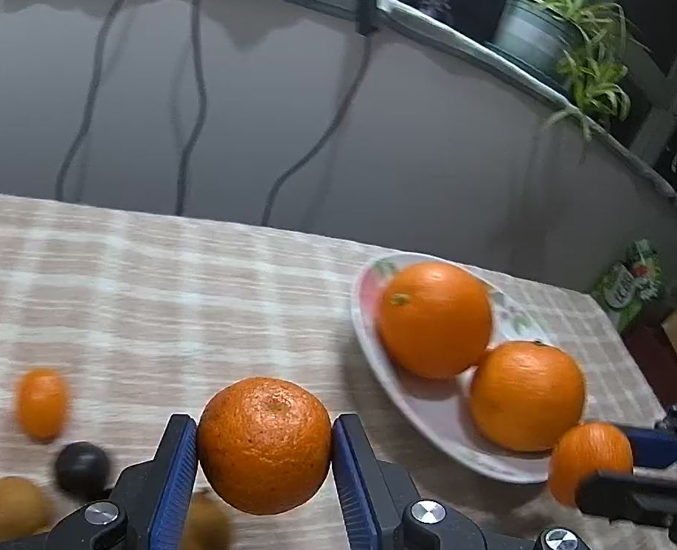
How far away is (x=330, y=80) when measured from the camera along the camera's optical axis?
0.45 metres

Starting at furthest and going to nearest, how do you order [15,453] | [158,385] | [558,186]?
[558,186], [158,385], [15,453]

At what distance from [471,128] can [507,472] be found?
44.8 cm

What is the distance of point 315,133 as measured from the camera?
1.606ft

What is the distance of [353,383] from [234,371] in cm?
6.9

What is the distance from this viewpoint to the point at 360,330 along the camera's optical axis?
0.23 meters

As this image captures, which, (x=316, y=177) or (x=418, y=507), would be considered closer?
(x=418, y=507)

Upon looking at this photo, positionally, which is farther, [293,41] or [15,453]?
[293,41]

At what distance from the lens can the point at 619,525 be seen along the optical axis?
9.66 inches

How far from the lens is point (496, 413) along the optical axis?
0.23 m

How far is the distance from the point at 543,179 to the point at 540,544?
66.7 cm

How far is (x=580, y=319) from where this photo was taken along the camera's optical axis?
0.48m

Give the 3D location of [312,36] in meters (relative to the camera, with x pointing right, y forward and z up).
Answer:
(-0.018, 0.413, 0.241)

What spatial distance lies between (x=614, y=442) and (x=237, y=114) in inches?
17.15

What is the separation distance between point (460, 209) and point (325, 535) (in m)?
0.53

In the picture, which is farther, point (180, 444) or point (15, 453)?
point (15, 453)

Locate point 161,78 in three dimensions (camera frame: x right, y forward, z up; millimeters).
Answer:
(-167, 394, 198)

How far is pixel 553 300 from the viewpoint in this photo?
476mm

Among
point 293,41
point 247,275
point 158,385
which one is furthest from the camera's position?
point 293,41

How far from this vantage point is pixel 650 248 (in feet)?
2.63

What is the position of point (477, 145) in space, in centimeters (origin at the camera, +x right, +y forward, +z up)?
(18.7, 56.3, 17.0)

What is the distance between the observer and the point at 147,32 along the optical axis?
357mm

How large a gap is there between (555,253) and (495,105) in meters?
0.36
